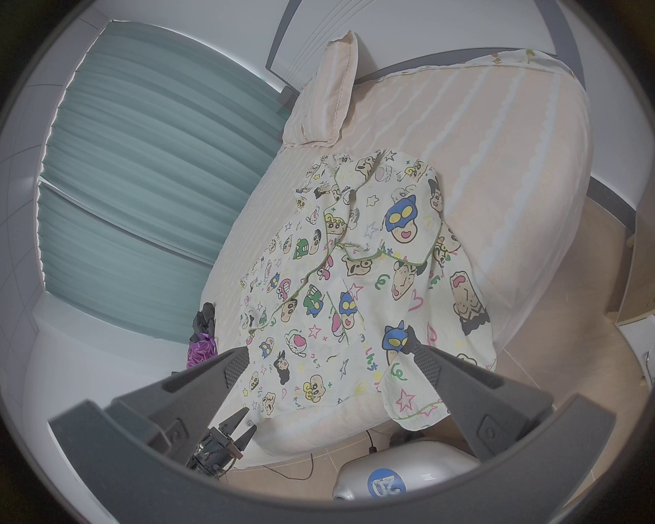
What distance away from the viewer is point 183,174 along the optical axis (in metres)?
1.158

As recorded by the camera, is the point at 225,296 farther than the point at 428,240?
Yes

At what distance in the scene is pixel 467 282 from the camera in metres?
0.145

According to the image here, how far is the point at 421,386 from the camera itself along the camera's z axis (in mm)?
154

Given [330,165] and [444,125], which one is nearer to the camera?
[444,125]

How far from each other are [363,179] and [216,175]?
1574 mm

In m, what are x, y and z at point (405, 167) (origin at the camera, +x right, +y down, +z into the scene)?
(0.127, -0.155, 0.252)

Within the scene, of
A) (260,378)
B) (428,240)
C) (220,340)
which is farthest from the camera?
(220,340)

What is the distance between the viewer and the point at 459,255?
155 mm

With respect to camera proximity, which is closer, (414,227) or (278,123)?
(414,227)

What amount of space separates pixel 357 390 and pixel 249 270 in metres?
0.550

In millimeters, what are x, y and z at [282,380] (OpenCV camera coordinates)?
(-82, 215, 278)

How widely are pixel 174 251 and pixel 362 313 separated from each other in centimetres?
200.1

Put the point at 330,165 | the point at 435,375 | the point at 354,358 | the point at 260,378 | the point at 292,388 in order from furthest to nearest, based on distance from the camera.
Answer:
the point at 330,165, the point at 260,378, the point at 292,388, the point at 354,358, the point at 435,375

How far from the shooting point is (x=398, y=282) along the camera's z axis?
0.622 feet

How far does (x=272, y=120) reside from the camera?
1.266 m

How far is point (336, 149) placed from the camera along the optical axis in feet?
1.505

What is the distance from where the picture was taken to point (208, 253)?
1.619 metres

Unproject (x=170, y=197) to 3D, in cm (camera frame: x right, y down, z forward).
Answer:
(-140.6, -57.8, 119.3)

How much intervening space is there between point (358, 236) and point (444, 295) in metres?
0.158

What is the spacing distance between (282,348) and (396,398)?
0.214 meters

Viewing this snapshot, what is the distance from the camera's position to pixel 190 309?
5.853ft

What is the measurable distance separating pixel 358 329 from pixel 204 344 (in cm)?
80.4
